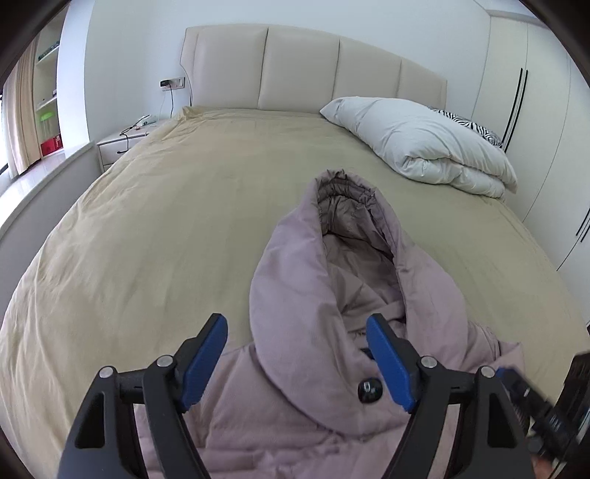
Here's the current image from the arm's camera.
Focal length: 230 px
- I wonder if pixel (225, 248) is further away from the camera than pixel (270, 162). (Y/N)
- N
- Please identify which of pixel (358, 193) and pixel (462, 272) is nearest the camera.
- Pixel (358, 193) is closer to the camera.
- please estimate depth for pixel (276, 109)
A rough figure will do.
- 1131mm, roughly.
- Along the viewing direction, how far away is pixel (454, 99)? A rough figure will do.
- 1129mm from the camera.
